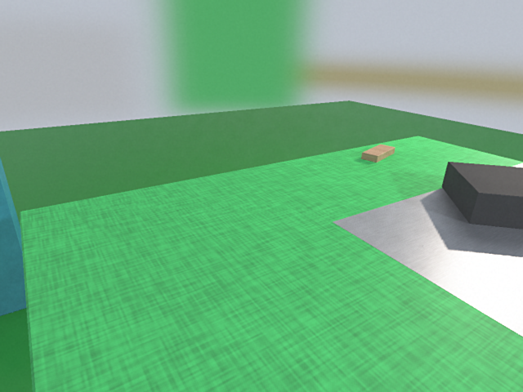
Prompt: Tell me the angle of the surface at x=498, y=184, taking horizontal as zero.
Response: 0°.

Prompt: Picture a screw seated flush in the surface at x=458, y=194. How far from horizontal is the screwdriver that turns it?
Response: 0°.

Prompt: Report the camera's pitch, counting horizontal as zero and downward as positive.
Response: 24°.

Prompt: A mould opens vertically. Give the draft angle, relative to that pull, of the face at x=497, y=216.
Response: 0°.

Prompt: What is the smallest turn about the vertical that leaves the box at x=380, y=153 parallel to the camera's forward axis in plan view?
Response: 40°.

